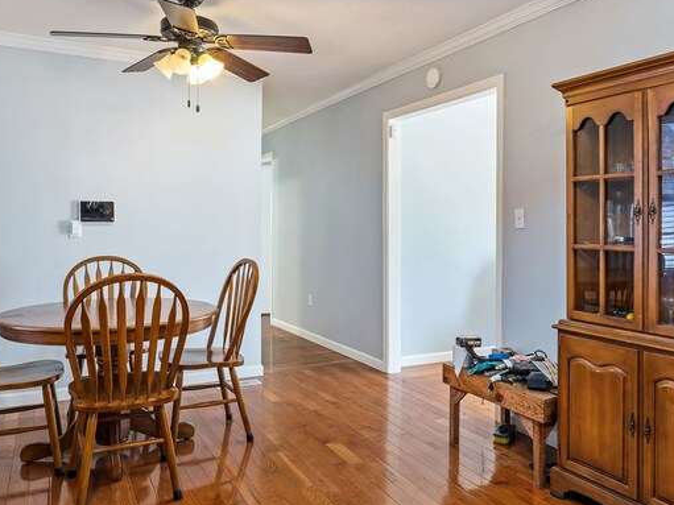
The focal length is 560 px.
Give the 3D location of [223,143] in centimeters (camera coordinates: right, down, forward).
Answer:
(-87, -84, 427)

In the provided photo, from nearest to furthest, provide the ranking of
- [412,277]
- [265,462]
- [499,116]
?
[265,462] < [499,116] < [412,277]

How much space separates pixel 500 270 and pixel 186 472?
6.63 feet

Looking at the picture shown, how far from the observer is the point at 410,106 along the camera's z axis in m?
4.15

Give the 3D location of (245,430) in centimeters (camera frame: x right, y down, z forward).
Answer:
(-50, 98, 309)

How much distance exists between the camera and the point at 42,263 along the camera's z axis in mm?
3749

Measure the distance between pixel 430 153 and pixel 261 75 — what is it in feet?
6.96

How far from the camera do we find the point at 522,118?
3.14 m

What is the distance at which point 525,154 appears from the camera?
3.13m

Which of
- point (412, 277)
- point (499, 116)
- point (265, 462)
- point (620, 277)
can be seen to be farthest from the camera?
point (412, 277)

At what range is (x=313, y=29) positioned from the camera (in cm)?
345

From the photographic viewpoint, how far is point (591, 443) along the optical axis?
7.56 ft

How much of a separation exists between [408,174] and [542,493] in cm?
282

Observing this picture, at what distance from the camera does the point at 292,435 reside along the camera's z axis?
10.3 feet

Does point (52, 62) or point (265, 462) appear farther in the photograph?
point (52, 62)

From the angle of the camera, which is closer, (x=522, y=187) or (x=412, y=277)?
(x=522, y=187)

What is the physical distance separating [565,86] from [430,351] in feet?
9.65

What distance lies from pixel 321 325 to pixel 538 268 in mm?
2988

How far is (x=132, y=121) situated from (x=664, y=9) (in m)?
3.28

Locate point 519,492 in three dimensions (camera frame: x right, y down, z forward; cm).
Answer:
(80, 106, 249)

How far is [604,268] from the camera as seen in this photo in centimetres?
231

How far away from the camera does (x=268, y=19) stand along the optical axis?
129 inches
